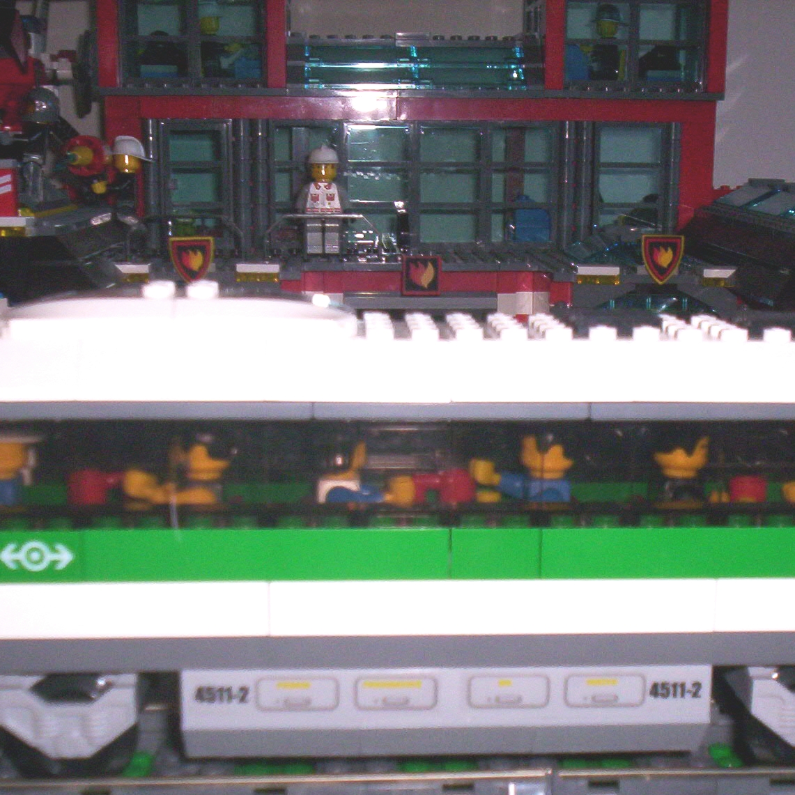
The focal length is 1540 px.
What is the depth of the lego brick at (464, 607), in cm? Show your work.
Opposite edges: (269, 607), (713, 607)
Physical span ≈ 8.1 cm
Apparent span = 713 - 269 = 444 px
Distance from the camera = focal length · physical span / apparent span = 1540 · 8.1 / 444 = 28.1 cm
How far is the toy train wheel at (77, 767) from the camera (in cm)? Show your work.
Opposite edges: (5, 755), (135, 749)
Physical span ≈ 2.4 cm
Apparent span = √((135 - 5)² + (755 - 749)²) = 130 px
Distance from the camera = focal length · physical span / apparent span = 1540 · 2.4 / 130 = 28.4 cm
